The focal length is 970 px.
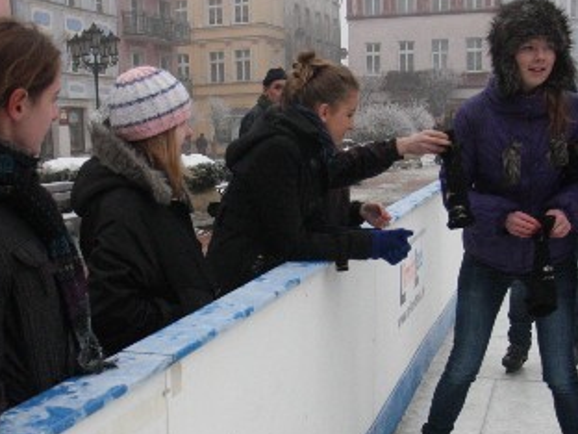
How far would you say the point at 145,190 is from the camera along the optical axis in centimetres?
264

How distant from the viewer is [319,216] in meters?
3.48

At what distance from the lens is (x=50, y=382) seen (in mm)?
1779

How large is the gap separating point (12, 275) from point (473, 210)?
213cm

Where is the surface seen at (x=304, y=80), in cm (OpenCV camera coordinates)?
(5, -47, 340)

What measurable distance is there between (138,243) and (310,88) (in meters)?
1.03

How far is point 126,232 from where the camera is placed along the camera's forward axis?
8.58 ft

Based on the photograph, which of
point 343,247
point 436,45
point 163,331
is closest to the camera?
point 163,331

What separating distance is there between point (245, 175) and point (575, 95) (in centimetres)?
120

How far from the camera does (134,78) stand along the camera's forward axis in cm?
279

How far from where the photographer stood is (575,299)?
357 cm

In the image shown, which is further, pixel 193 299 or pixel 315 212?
pixel 315 212

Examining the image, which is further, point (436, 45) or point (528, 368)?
point (436, 45)

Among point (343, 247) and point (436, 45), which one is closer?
point (343, 247)

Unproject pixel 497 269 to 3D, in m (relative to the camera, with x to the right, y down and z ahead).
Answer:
(0.75, 0.19, 3.55)

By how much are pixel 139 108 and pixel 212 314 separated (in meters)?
0.68

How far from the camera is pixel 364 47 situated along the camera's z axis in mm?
60503

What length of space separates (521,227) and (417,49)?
57.6 meters

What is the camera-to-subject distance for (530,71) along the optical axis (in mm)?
3362

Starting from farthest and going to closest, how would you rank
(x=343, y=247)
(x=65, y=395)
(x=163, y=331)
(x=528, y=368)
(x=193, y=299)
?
(x=528, y=368) > (x=343, y=247) > (x=193, y=299) > (x=163, y=331) > (x=65, y=395)

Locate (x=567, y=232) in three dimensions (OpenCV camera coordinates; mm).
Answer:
(944, 55, 3342)

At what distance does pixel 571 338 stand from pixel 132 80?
1815 millimetres

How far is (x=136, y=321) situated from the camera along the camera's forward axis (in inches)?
101
